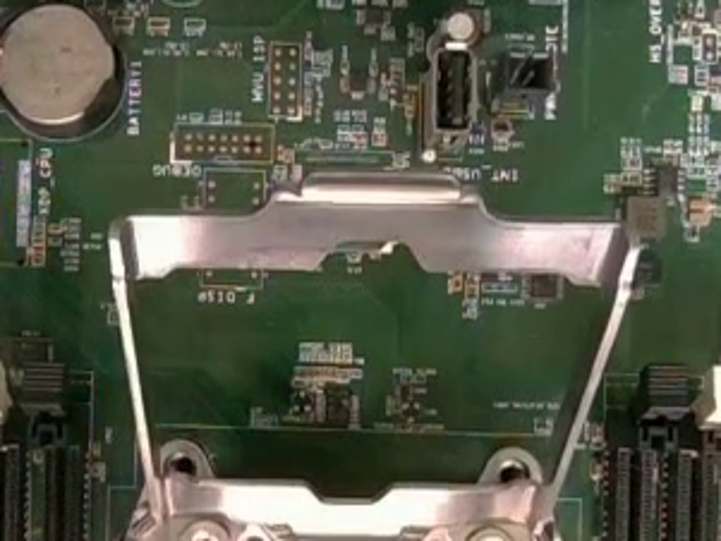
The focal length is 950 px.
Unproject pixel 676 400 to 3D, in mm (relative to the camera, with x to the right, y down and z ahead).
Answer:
(49, 21, 150)

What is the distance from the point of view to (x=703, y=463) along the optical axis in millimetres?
160

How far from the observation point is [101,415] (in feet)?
0.520

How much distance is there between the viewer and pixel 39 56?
0.530 ft

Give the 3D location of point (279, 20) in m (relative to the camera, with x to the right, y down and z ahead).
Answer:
(-0.014, -0.043, 0.171)

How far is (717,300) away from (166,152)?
99 millimetres

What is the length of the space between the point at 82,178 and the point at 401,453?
73mm

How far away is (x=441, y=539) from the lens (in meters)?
0.157

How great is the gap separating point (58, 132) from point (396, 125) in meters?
0.058

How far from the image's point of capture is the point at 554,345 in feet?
0.545

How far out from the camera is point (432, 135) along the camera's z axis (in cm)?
15.9

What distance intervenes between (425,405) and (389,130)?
0.048 meters

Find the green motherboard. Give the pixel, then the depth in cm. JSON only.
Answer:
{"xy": [319, 27], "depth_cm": 17.1}

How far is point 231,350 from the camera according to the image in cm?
16.2

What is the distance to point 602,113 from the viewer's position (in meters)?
0.173
